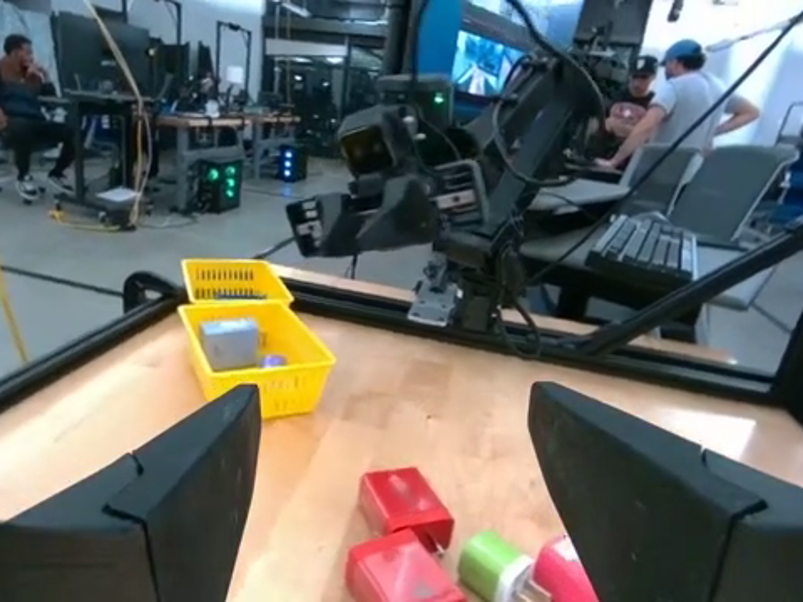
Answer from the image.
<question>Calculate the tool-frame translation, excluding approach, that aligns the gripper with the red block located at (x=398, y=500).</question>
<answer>Right 2.7 centimetres; down 18.8 centimetres.</answer>
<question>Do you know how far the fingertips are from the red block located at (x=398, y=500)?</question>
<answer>About 27.3 centimetres.</answer>
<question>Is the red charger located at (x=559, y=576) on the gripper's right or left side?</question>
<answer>Right.</answer>
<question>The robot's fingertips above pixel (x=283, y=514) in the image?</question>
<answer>Yes.</answer>
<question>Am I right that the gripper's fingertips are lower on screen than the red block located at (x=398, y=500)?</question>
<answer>No.</answer>
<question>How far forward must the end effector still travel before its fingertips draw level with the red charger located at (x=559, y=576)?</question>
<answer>About 14.5 centimetres.</answer>
